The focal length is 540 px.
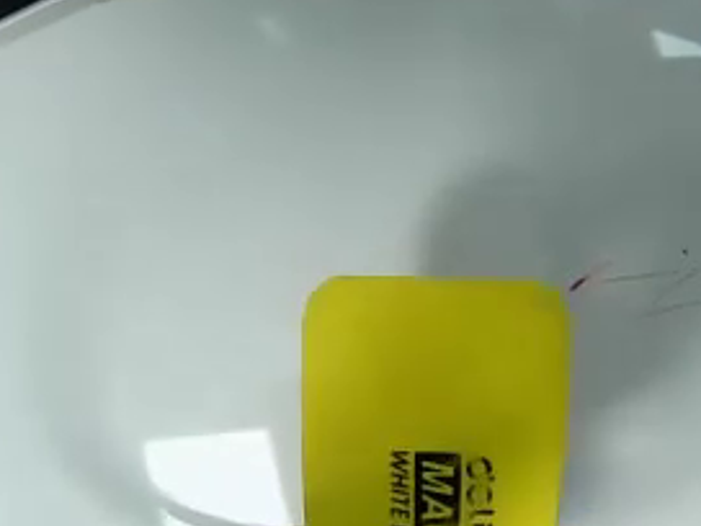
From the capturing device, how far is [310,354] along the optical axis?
0.300ft

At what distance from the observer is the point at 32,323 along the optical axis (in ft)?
0.614

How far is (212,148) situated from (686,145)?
163mm

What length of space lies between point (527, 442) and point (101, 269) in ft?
0.519

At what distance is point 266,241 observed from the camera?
0.576 ft

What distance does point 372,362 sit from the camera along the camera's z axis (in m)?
0.090

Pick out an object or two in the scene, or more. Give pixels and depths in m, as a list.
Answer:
- eraser (436, 498): 0.086 m
- faint red trace (624, 282): 0.160 m

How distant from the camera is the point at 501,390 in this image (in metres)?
0.087

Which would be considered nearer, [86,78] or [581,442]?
[581,442]

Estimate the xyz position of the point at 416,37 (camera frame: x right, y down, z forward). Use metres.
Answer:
(0.020, -0.077, 0.173)

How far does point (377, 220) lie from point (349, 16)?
0.241 ft

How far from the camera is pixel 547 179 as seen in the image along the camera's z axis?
0.541ft

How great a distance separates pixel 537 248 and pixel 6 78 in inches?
9.04

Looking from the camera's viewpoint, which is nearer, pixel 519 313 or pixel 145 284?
pixel 519 313

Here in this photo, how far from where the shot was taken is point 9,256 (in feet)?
0.625

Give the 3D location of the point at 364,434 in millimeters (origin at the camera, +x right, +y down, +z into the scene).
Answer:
(2, 29, 89)

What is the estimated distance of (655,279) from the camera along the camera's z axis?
158 mm
